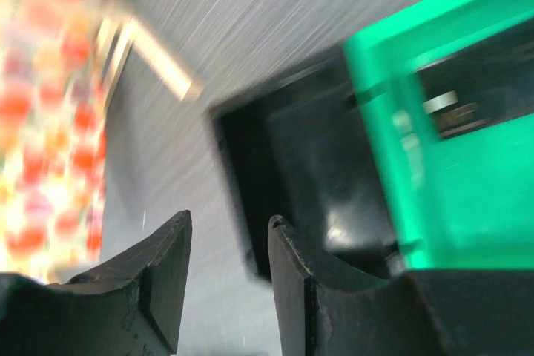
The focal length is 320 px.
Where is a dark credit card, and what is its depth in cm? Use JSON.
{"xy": [489, 84], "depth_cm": 20.1}
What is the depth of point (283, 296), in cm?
10.1
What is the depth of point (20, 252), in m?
0.33
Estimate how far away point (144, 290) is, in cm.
7.3
